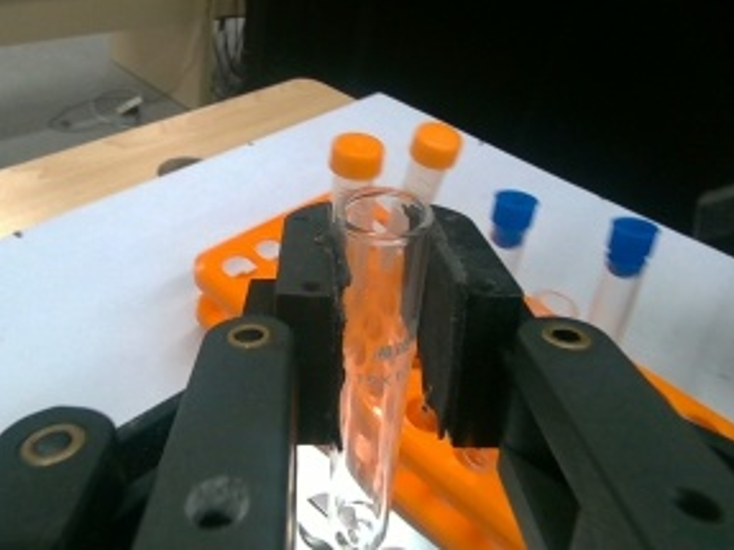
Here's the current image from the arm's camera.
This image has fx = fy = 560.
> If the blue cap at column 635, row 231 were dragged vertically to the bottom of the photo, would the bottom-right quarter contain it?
yes
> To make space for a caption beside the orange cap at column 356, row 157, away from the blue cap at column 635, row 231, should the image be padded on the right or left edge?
left
